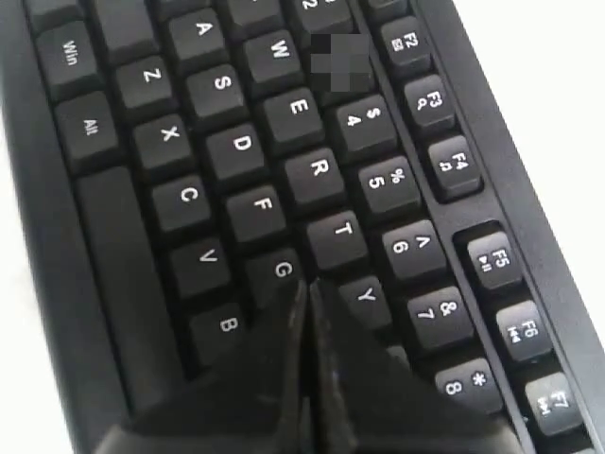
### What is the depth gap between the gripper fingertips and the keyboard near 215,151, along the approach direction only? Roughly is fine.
Approx. 3 cm.

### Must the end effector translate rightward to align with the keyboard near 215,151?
No.

